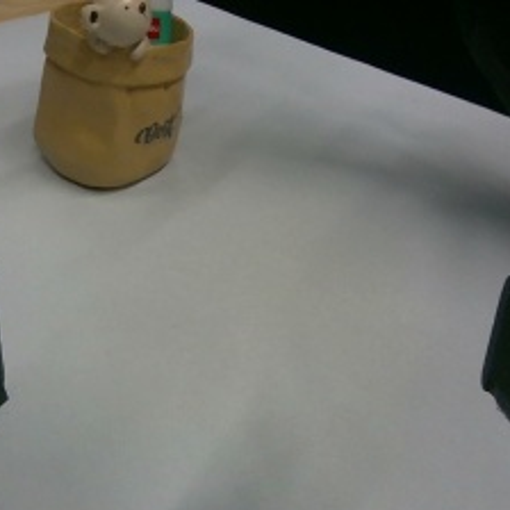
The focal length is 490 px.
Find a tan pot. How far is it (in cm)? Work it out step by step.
Location: (110, 99)
Edges: (43, 90), (180, 109)
Size in pixels = √((180 − 43)² + (109 − 90)²) = 138 px
Physical size ≈ 7.3 cm
Depth = focal length × physical size ÷ size in pixels = 490 × 7.3 ÷ 138 = 25.9 cm
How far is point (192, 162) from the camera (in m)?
0.314
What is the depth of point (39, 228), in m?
0.243
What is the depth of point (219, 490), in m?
0.164
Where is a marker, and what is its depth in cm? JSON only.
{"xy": [165, 28], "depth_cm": 26.3}
